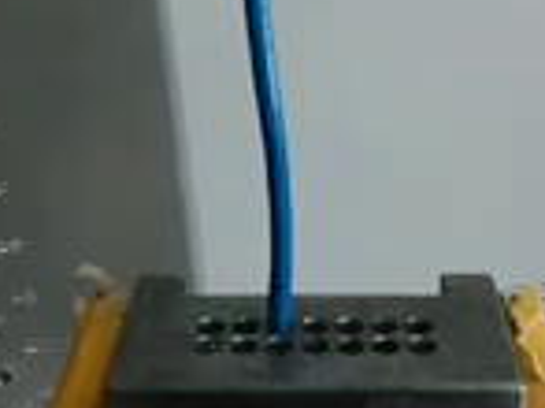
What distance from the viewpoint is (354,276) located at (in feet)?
4.253

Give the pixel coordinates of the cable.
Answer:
[253,20]

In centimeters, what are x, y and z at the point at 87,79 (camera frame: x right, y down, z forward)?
(-4.6, -3.1, 28.0)

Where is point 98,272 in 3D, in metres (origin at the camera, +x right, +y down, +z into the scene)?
(-0.048, 0.019, 0.310)

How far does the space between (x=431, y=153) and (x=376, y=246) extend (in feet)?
0.443

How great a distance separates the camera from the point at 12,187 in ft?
0.974

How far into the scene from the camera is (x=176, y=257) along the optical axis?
322mm

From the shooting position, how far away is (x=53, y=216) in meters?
0.306

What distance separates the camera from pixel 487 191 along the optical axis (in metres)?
1.253

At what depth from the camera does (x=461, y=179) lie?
4.058ft

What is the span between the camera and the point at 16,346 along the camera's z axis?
33.3cm

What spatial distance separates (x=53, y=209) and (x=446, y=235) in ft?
3.322

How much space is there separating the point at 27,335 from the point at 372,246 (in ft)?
3.148

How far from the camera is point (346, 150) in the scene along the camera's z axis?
3.886 feet
